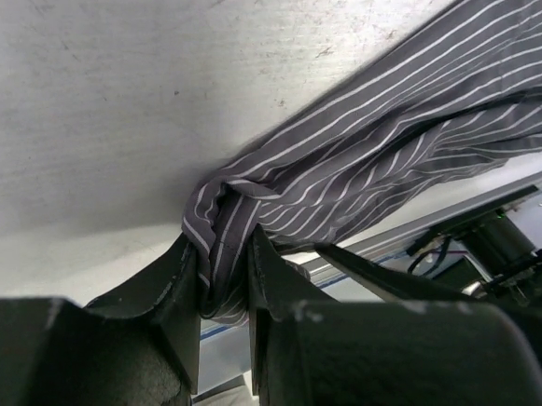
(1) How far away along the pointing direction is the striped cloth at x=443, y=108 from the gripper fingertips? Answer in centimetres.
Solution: Approx. 3.7 cm.
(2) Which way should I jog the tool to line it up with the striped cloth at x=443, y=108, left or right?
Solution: Right.
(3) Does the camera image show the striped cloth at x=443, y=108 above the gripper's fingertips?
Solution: Yes.
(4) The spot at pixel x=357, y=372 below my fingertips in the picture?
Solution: Yes.
